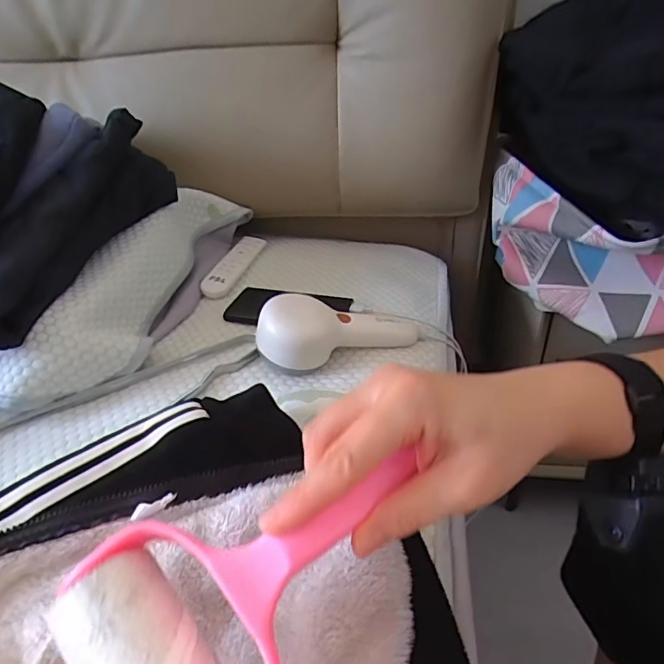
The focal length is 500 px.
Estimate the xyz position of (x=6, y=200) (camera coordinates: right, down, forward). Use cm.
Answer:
(-31.1, -12.5, 47.4)

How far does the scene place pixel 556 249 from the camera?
639 millimetres

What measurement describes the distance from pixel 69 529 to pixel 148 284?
1.082ft

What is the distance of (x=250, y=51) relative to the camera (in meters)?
0.649

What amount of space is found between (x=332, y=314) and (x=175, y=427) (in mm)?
203

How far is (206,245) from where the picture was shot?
0.702 m

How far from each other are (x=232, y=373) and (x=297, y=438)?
0.152 metres

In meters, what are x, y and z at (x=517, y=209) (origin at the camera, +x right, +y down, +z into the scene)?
(0.235, -0.155, 0.629)

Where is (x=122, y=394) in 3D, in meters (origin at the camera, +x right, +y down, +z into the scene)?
(-0.208, 0.062, 0.493)

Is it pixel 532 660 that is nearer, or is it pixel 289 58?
pixel 289 58

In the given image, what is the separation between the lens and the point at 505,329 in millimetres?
1103

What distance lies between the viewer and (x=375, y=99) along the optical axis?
2.401 feet

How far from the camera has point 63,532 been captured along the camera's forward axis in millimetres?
302

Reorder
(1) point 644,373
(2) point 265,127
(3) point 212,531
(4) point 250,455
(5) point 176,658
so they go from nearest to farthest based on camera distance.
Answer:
(5) point 176,658 → (1) point 644,373 → (3) point 212,531 → (4) point 250,455 → (2) point 265,127

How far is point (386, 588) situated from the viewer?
0.938 ft

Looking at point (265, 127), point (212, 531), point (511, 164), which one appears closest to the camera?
point (212, 531)

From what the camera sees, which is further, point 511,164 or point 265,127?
point 265,127

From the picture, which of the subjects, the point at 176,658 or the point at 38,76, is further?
the point at 38,76

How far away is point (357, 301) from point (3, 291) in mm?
360

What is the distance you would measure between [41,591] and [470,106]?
29.82 inches

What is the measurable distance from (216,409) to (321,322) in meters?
0.147

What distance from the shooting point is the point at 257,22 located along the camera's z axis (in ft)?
2.472

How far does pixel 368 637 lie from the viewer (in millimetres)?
267
